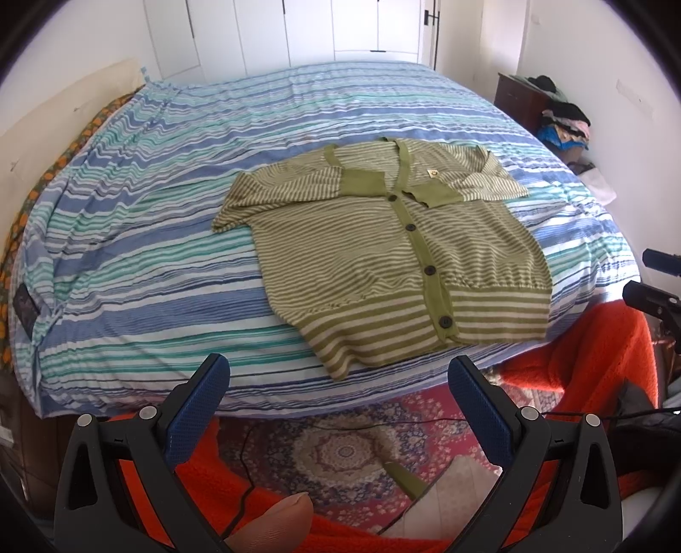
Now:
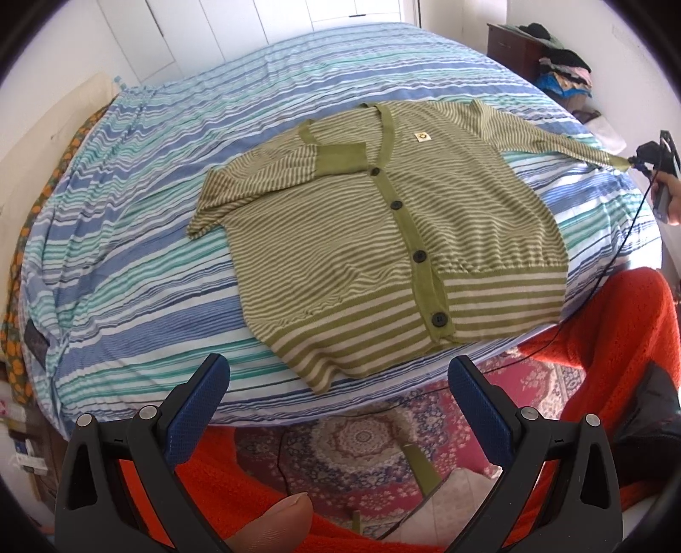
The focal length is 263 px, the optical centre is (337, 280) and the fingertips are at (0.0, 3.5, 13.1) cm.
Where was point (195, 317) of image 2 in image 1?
[216, 302]
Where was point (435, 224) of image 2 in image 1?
[443, 246]
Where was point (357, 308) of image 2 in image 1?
[377, 305]
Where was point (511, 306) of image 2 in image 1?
[504, 316]
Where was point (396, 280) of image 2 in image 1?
[410, 287]
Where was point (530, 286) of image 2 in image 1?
[520, 302]
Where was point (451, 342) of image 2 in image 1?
[454, 342]
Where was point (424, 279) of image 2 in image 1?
[433, 289]
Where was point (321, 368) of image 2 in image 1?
[342, 356]
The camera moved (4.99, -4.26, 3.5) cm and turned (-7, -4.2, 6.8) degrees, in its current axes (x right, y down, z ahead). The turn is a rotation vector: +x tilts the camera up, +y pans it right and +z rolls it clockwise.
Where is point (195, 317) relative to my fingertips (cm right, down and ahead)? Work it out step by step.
Same point in image 1: (216, 302)
Lens distortion: too large to triangulate
Estimated depth ≈ 31.5 cm
Right of the camera ≈ -19.2 cm
Down from the camera ≈ 5.0 cm
From the fingertips = (right, down, depth) − fingertips = (-19.2, 5.0, 31.5) − (0.0, 3.5, 13.1) = (-19.2, 1.5, 18.4) cm
Between the fingers? no
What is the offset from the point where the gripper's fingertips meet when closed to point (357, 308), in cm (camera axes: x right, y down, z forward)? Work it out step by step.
Same point in image 1: (377, 305)
Lens distortion: small
Corrected for the turn = (377, 305) rotated by (7, 4.2, -6.8) degrees = (398, 267)
Parallax in x = 398 − 357 = 41 px
Pixels from centre = 398 − 337 = 61 px
Depth = (focal length × move right − pixels from centre × move ahead) ÷ parallax = (263 × 4.99 − 61 × 3.5) ÷ 41 = (1312.37 − 213.5) ÷ 41 = 1098.87 ÷ 41 = 26.8 cm
Right of the camera = (x − centre x) × depth ÷ focal length = (357 − 337) × 26.8 ÷ 263 = 2.0 cm
Down from the camera = (y − centre y) × depth ÷ focal length = (308 − 280) × 26.8 ÷ 263 = 2.9 cm
From the fingertips = (right, down, depth) − fingertips = (2.0, 2.9, 26.8) − (0.0, 3.5, 13.1) = (2.0, -0.6, 13.7) cm
Between the fingers? no
